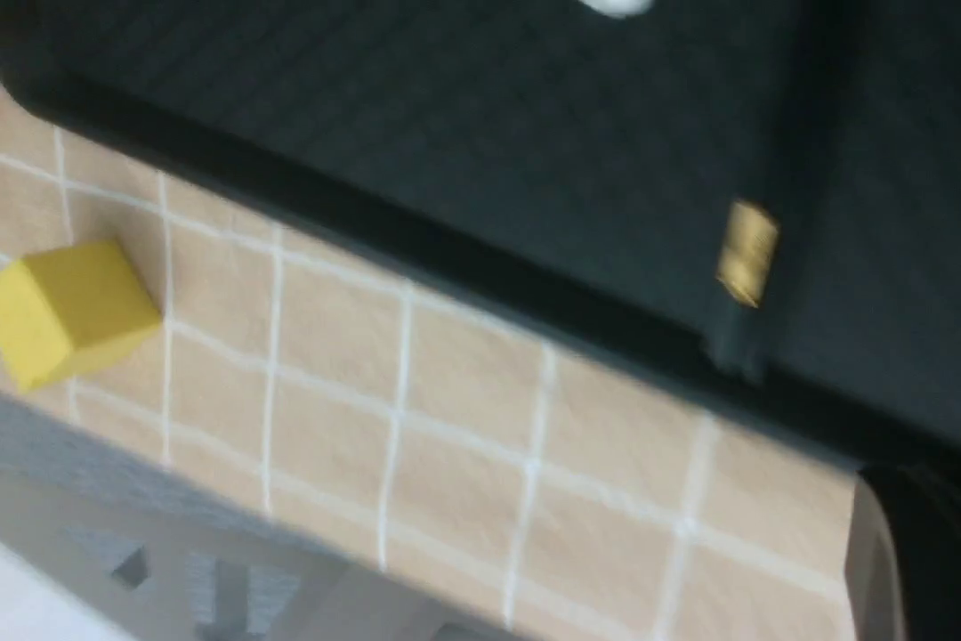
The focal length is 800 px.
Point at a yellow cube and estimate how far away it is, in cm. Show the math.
Position in the image: (81, 312)
Edge pixels: (52, 249), (91, 371)
Size in the image = √((91 − 52)² + (371 − 249)²) = 128 px
Real size ≈ 4.2 cm
Depth = focal length × real size ÷ size in the image = 800 × 4.2 ÷ 128 = 26.2 cm
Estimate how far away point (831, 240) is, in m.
0.181
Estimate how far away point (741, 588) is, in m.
0.217
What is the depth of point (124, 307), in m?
0.271
